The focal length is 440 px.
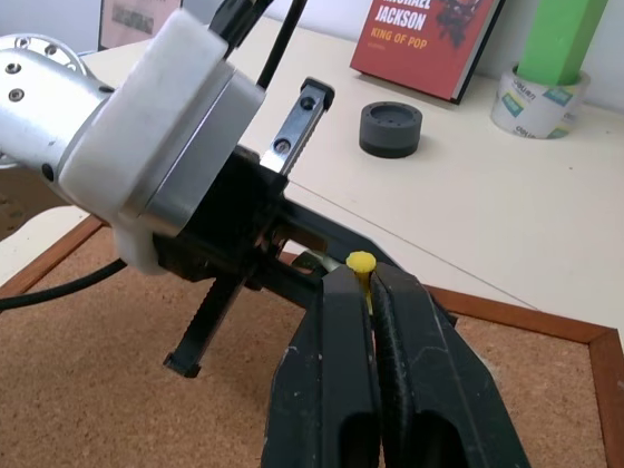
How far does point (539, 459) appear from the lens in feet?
0.669

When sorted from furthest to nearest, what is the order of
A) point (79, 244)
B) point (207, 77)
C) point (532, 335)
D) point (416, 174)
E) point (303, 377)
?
point (416, 174)
point (79, 244)
point (532, 335)
point (207, 77)
point (303, 377)

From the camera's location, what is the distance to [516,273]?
31.7 cm

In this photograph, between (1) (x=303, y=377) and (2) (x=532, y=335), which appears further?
(2) (x=532, y=335)

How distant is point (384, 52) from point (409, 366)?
0.575 m

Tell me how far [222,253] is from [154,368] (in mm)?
142

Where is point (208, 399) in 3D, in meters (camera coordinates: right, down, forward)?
(-0.054, 0.087, 0.229)

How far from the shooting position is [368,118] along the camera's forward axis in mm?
439

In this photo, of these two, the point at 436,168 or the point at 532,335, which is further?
the point at 436,168

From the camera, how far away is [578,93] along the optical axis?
17.60 inches

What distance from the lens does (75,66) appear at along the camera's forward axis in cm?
16.0

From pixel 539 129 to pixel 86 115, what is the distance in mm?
463

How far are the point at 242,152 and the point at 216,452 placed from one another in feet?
0.481

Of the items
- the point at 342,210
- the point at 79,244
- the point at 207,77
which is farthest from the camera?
the point at 342,210

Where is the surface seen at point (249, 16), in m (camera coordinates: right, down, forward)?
(-0.021, -0.073, 0.148)

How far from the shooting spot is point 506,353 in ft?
0.820

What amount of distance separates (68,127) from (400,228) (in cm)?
26.7

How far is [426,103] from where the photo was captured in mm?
550

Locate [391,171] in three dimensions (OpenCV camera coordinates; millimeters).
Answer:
(78, -61, 429)

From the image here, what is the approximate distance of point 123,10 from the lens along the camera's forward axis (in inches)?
42.68

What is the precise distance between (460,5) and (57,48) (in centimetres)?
48.1

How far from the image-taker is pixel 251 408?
22.5 cm
